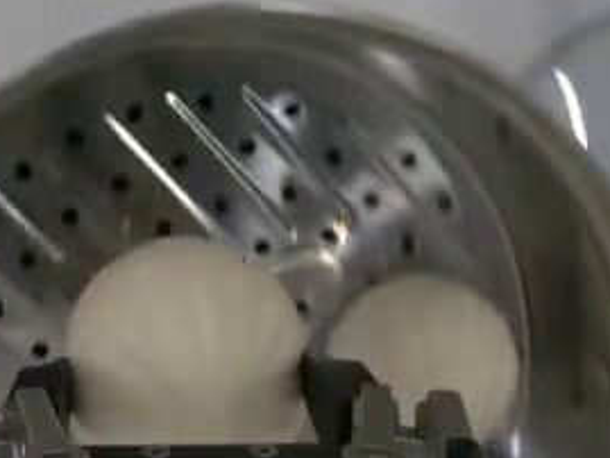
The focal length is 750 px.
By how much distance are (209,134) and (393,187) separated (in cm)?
8.0

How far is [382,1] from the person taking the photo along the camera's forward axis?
0.46 meters

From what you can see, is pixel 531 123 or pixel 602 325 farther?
pixel 602 325

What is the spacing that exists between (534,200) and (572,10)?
253 mm

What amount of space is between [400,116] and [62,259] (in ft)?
0.48

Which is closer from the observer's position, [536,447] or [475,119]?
[475,119]

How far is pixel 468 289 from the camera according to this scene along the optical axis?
1.041 feet

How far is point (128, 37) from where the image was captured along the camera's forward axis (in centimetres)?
20.4

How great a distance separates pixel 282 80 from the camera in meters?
0.29

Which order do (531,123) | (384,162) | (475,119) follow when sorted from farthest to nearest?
(384,162) → (475,119) → (531,123)

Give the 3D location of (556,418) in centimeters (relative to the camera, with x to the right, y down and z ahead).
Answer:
(9.9, 7.6, 32.8)

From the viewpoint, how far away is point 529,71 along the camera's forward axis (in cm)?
49.7

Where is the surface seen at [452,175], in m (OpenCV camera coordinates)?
(0.058, -0.022, 0.322)

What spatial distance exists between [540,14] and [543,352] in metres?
0.25

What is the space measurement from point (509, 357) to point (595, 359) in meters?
0.03

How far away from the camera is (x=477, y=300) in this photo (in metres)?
0.31

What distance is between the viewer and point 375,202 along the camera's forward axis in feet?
1.04

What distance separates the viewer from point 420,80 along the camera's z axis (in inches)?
11.02

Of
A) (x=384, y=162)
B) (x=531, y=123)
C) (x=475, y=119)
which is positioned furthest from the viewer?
(x=384, y=162)

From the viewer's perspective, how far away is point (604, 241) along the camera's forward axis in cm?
27.6

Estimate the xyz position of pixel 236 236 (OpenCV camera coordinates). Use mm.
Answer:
(-28, 3, 299)

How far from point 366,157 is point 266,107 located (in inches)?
1.83
